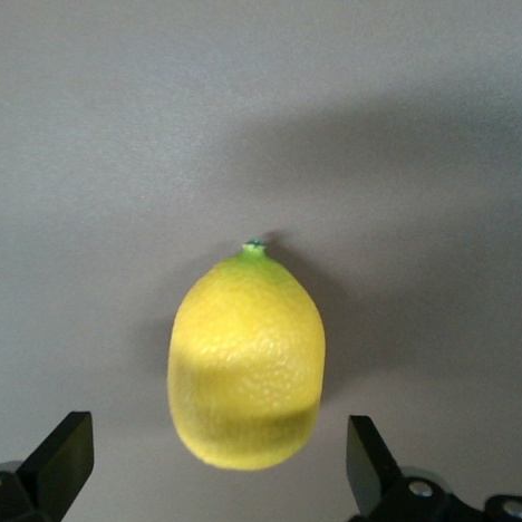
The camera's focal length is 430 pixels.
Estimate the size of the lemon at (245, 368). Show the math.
Physical size: about 8.8 cm
Endpoints: (236, 468), (257, 241)
Apparent size = sqrt((257 - 236)^2 + (468 - 241)^2) = 228 px
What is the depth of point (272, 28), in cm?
16.9
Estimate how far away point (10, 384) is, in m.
0.232
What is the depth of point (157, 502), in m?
0.242
